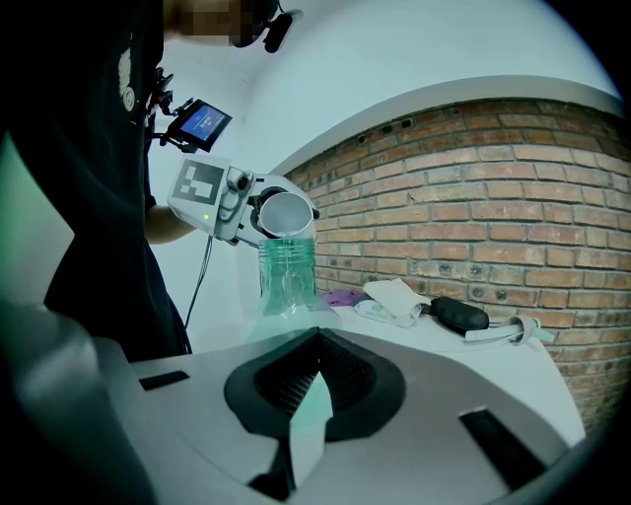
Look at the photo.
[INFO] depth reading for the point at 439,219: 37.8 centimeters
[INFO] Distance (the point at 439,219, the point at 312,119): 65.2 centimeters
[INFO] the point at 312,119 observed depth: 52.9 centimeters
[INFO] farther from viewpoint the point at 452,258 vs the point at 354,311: the point at 354,311
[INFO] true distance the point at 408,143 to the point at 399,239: 35.1 centimeters
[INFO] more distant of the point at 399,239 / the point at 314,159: the point at 314,159
